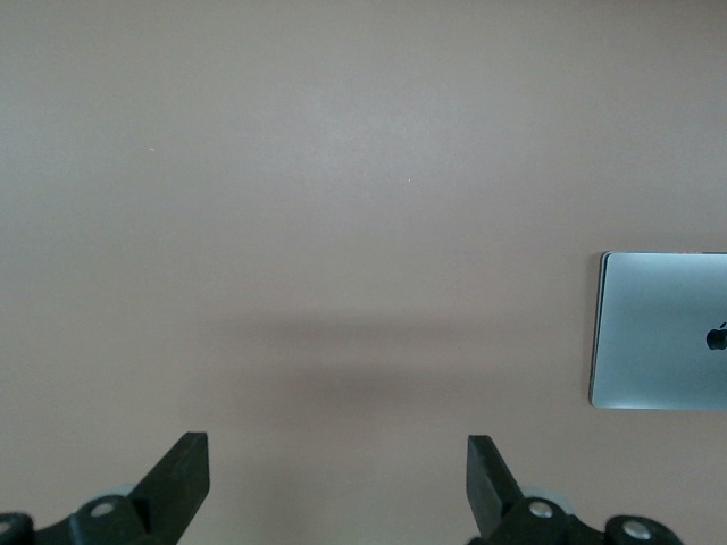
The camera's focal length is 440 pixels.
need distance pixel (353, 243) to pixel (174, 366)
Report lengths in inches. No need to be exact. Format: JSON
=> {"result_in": 12}
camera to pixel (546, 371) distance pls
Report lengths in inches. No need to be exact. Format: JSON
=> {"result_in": 23}
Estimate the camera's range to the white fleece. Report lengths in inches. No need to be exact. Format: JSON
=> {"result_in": null}
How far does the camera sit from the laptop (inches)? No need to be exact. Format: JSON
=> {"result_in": 23}
